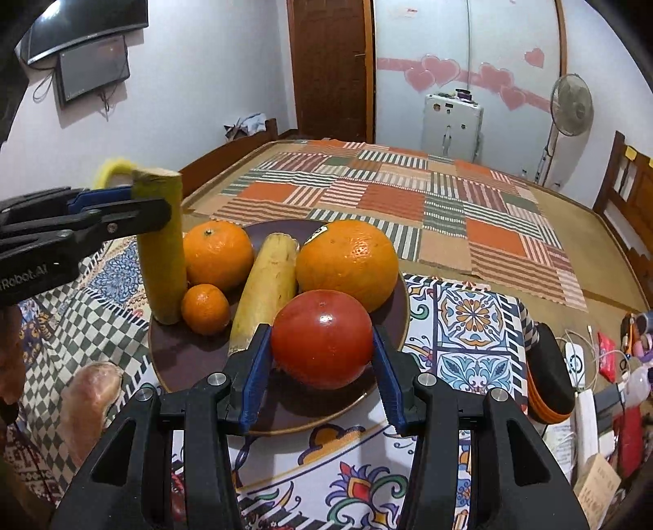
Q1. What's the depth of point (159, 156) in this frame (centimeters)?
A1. 115.8 cm

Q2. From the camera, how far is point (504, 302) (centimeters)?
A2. 18.2 cm

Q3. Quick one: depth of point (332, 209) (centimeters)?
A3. 66.0 cm

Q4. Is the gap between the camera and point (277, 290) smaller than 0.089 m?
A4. no

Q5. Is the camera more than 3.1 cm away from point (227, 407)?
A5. yes

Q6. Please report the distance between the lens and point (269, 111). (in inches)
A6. 81.7 in

